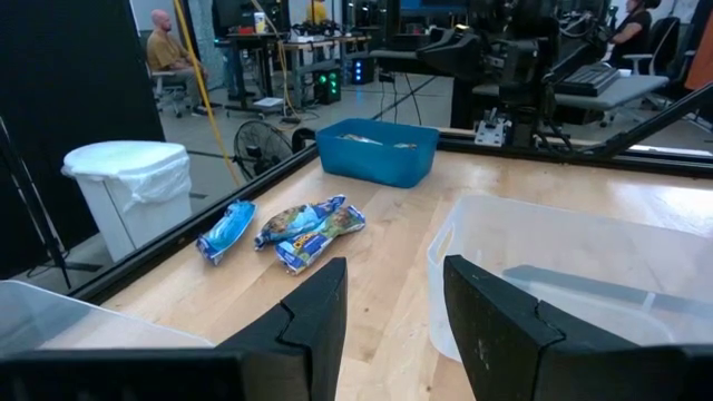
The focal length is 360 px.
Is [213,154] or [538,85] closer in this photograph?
[538,85]

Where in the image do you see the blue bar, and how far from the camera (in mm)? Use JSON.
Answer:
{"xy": [225, 230], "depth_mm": 412}

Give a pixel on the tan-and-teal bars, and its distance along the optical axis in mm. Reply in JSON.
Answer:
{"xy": [313, 227], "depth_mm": 425}

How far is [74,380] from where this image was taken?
35mm

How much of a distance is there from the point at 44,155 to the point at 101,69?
0.529 m

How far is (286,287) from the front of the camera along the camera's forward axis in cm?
35.5

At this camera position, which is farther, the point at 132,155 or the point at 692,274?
the point at 132,155

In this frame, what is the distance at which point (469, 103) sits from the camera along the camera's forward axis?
1058mm

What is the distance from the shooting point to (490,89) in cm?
99.2

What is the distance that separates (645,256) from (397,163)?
0.323m

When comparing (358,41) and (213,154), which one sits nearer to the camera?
(213,154)

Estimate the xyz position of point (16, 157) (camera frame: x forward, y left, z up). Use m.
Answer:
(1.598, 1.536, 0.208)

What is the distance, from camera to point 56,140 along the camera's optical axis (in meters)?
1.739

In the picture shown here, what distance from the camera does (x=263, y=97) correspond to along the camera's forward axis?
4583 millimetres

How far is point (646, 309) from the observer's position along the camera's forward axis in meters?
0.318

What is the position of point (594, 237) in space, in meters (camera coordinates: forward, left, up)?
(0.317, -0.208, -0.030)

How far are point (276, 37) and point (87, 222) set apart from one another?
278.6 centimetres

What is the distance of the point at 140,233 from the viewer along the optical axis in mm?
1495

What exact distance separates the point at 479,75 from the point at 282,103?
4272 millimetres
